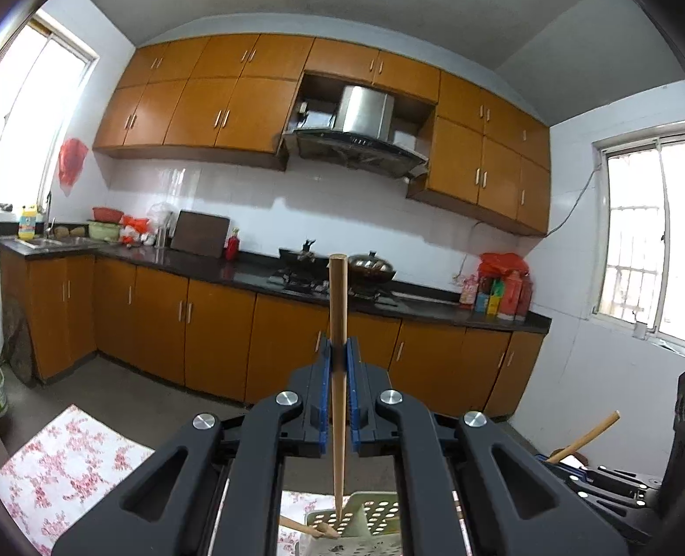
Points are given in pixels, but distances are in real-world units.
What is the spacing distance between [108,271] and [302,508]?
1.680 m

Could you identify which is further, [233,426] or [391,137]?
[391,137]

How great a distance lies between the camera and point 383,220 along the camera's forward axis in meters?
1.912

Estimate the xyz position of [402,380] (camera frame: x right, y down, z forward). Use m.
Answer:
(0.345, 0.590, 1.451)

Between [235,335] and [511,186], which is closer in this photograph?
[235,335]

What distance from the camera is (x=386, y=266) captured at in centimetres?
158.5

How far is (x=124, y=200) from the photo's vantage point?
1677mm

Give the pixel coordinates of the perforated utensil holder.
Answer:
[375,514]

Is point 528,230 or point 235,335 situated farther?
point 528,230

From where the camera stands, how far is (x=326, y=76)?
139.3 cm

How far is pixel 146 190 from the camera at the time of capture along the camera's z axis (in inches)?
66.86

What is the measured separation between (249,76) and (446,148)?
1384 millimetres

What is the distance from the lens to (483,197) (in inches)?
62.15

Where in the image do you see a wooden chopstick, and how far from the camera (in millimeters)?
(339,343), 117 millimeters

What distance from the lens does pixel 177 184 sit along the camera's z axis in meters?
1.728

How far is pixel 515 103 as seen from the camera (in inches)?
61.41

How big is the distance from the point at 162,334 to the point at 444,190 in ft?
6.257

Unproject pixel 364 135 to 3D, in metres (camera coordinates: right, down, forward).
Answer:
(0.123, -0.797, 1.361)

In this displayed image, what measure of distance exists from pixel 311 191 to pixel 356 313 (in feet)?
3.174
